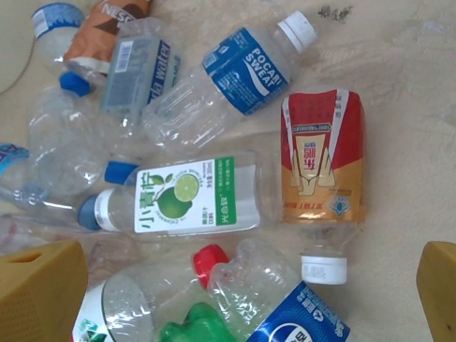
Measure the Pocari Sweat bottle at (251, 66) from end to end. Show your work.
Actual size ≈ 16.0 cm
Edge pixels: (152, 140), (310, 23)
Apparent size = √((310 - 152)² + (140 - 23)²) = 197 px
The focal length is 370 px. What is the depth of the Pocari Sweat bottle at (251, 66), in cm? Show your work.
Distance from the camera = focal length · actual size / apparent size = 370 · 16.0 / 197 = 30.1 cm
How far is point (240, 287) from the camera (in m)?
0.236
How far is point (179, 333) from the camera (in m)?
0.254
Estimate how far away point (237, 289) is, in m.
0.236
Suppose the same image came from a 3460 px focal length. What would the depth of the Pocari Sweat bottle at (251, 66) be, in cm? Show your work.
Distance from the camera = focal length · actual size / apparent size = 3460 · 16.0 / 197 = 281.0 cm
